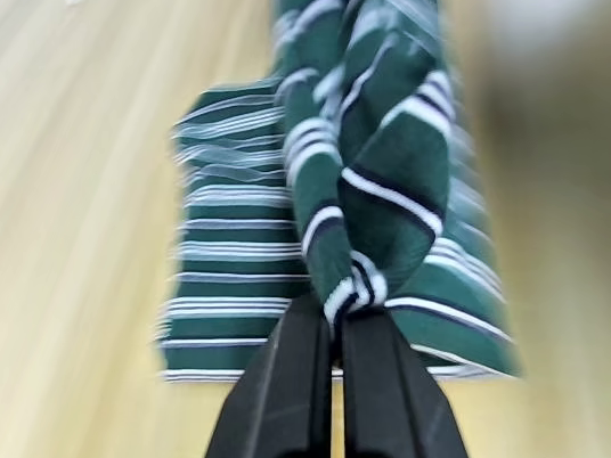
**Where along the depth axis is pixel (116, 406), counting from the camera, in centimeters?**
It's roughly 19.1 centimeters from the lens.

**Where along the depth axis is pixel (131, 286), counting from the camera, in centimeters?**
It's roughly 23.2 centimeters from the lens.

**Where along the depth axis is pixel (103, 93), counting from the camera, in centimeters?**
It's roughly 37.2 centimeters from the lens.

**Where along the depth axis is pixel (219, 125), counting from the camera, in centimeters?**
It's roughly 27.6 centimeters from the lens.

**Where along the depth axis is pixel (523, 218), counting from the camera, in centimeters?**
It's roughly 17.2 centimeters from the lens.

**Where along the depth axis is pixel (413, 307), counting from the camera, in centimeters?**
It's roughly 13.5 centimeters from the lens.

